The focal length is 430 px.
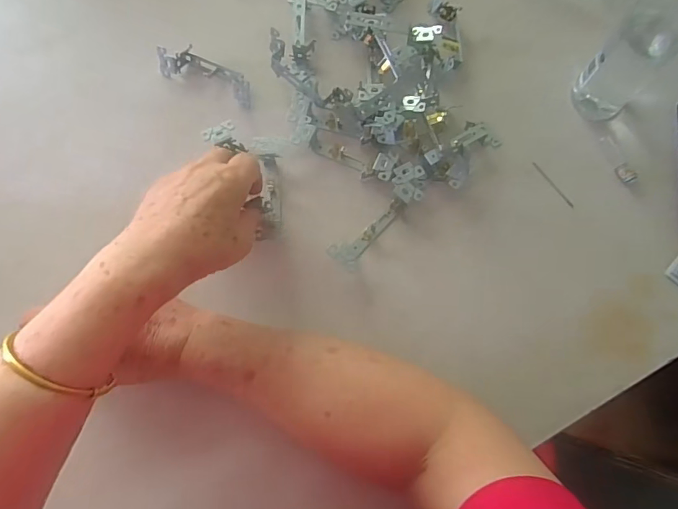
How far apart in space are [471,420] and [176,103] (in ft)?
1.407

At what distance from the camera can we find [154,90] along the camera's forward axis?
1.591ft

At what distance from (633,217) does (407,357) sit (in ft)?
0.885

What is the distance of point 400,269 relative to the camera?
0.416 meters

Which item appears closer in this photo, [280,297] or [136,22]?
[280,297]

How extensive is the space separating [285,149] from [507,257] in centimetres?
24.4

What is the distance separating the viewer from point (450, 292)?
40.4 cm

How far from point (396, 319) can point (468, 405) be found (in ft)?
0.387

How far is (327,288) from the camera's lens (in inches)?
16.41

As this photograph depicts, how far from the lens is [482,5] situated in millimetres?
491

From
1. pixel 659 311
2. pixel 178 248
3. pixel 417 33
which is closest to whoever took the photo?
pixel 178 248

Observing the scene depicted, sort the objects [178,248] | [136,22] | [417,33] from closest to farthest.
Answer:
[178,248]
[417,33]
[136,22]

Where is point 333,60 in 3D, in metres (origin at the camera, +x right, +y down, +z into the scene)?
(-0.005, -0.216, 0.482)

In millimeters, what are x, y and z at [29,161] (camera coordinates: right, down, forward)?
(-321, -97, 471)

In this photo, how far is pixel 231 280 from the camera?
0.413 meters

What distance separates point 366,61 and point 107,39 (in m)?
0.294

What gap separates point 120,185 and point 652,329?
0.547 m

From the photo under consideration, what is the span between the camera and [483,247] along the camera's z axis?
40.3 cm

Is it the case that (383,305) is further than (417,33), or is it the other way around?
(417,33)

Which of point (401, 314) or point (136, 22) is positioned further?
point (136, 22)

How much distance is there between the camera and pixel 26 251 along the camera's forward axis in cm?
44.8

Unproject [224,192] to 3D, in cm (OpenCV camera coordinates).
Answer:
(-8.2, -4.5, 32.0)

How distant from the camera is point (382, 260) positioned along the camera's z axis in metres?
0.419
